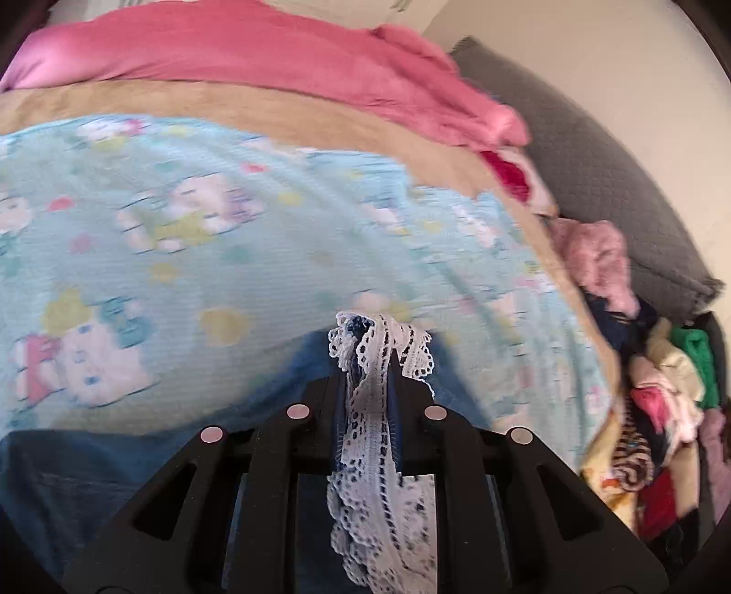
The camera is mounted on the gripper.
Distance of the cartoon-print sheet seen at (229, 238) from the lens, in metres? Somewhere near 0.205 m.
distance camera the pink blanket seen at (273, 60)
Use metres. I'd estimate 0.387 m.
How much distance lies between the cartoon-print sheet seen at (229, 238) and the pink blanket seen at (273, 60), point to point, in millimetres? I get 452 mm.
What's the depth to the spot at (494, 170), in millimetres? Approximately 932 mm.
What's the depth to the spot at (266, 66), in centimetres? It's roughly 38.6 cm from the lens.
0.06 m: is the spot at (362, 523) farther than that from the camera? Yes
